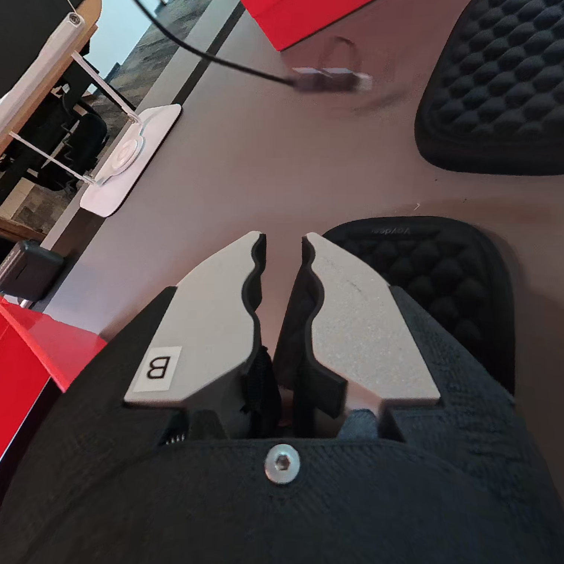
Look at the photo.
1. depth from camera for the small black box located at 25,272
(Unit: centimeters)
Looking through the camera, the small black box located at 25,272 is about 44.0 centimeters away.
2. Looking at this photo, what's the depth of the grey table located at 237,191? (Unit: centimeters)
The grey table located at 237,191 appears at a camera distance of 31.7 centimeters.
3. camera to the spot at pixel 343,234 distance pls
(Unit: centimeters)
The spot at pixel 343,234 lies at roughly 20.4 centimeters from the camera.
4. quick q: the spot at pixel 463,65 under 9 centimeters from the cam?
No
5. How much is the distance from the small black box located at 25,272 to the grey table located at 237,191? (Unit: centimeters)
The small black box located at 25,272 and the grey table located at 237,191 sit about 35.7 centimeters from each other.
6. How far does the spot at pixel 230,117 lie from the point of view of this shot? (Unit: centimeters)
The distance between the lens and the spot at pixel 230,117 is 38.7 centimeters.
